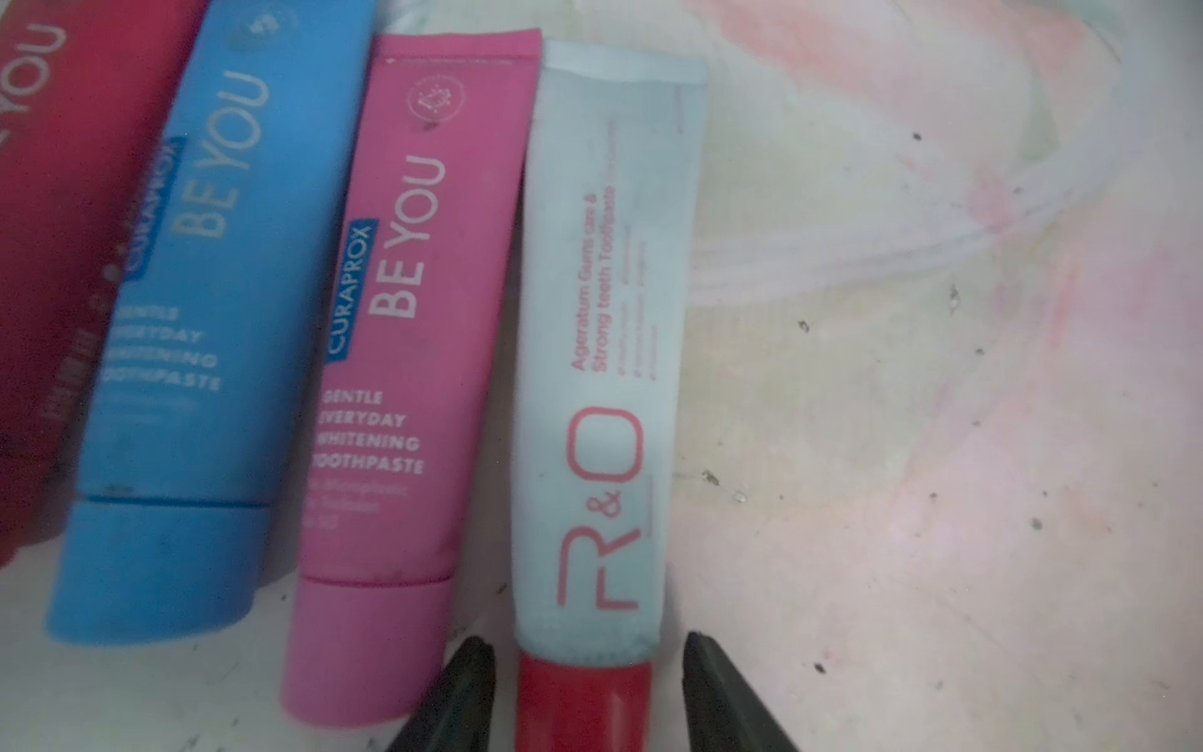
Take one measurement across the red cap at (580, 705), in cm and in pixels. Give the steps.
Actual span ≈ 2.5 cm
Endpoints: (518, 702), (648, 710)
Apparent span = sqrt((648 - 518)^2 + (710 - 702)^2) = 130 px
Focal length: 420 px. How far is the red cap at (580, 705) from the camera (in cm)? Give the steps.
Distance = focal length * actual span / apparent span = 420 * 2.5 / 130 = 8.1 cm
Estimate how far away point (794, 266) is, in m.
0.119
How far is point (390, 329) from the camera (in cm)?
9.0
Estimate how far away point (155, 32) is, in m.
0.103
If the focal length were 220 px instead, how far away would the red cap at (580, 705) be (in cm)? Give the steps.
Distance = focal length * actual span / apparent span = 220 * 2.5 / 130 = 4.2 cm
